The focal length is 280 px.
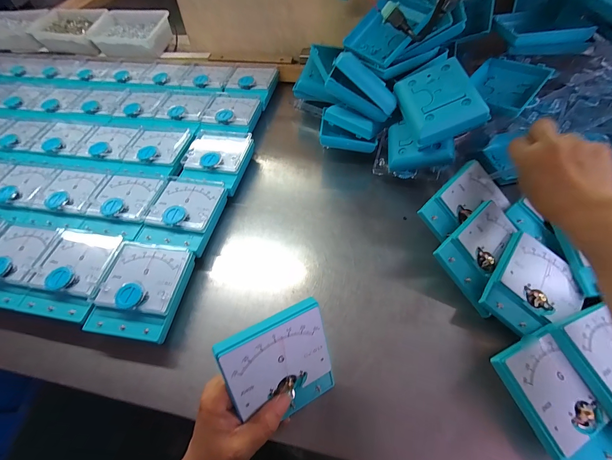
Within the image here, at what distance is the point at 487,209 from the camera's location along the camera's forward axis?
345 millimetres

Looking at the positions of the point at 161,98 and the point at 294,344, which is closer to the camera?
the point at 294,344

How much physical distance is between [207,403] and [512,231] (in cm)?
38.9

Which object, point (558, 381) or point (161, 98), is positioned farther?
point (161, 98)

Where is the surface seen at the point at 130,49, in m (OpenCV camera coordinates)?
(-0.407, -0.418, 0.639)

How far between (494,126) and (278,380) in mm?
443

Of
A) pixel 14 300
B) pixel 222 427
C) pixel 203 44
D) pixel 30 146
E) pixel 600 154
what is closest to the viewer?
pixel 222 427

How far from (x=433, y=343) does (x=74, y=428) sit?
1.381m

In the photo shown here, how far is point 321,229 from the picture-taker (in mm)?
415

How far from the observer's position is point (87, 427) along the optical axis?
105.1 centimetres

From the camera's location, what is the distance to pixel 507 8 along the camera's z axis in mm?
471

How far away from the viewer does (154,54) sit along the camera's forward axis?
0.645 metres

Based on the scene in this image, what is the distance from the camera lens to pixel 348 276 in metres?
0.369

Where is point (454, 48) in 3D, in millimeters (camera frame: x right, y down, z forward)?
(251, -306, 465)

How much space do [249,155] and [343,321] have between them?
314 millimetres

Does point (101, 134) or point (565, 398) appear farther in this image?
point (101, 134)

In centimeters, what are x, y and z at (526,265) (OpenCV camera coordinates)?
(25.6, 4.1, 32.0)

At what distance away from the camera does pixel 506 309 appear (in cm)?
30.4

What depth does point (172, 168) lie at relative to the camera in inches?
17.96

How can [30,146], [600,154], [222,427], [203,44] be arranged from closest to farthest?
1. [222,427]
2. [600,154]
3. [30,146]
4. [203,44]

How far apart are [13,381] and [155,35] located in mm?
1214

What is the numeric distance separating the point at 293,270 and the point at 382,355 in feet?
0.497

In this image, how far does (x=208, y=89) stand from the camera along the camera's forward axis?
58.1 centimetres
